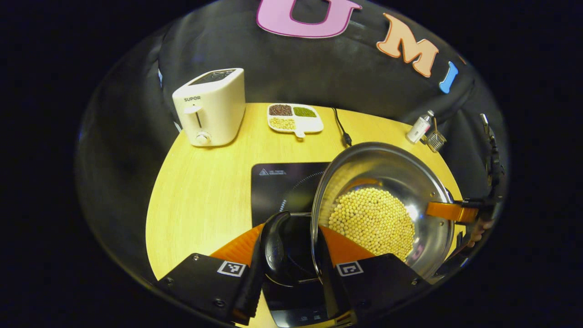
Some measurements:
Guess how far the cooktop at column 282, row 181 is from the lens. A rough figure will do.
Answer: It's 0.21 m away.
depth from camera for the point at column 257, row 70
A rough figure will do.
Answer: About 0.34 m from the camera.
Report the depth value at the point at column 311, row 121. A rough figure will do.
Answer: The camera is 0.39 m from the point at column 311, row 121.
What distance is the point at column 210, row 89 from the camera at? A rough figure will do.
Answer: I'd estimate 0.18 m.
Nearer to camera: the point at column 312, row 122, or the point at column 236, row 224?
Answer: Should be the point at column 236, row 224.
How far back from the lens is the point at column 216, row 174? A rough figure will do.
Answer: Approximately 0.25 m.
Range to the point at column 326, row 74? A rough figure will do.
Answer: 0.36 m, roughly.
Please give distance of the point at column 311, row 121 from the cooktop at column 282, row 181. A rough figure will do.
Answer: Around 0.26 m.
